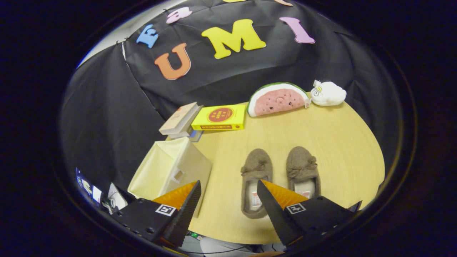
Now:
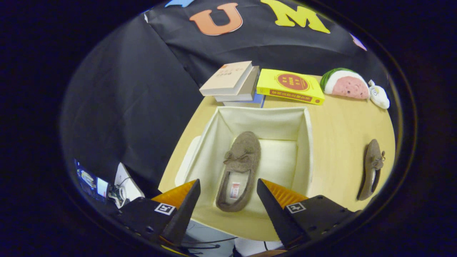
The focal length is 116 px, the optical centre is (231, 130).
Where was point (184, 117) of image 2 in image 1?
hidden
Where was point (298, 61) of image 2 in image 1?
[239, 91]
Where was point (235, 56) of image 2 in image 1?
[190, 97]
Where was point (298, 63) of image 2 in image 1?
[240, 93]
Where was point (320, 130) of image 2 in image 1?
[234, 151]
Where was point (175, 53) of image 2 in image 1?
[148, 96]
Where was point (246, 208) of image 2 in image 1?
hidden
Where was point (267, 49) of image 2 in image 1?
[211, 87]
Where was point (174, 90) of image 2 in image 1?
[150, 128]
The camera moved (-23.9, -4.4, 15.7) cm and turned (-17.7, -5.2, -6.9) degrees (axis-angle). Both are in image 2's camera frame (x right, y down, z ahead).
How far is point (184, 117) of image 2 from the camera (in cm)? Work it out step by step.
Same point in image 1: hidden, so can't triangulate
Depth by eye ≈ 90.1 cm
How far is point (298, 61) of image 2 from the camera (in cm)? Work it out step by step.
Same point in image 1: (239, 91)
Lens distortion: too large to triangulate
Depth by eye ≈ 49.5 cm
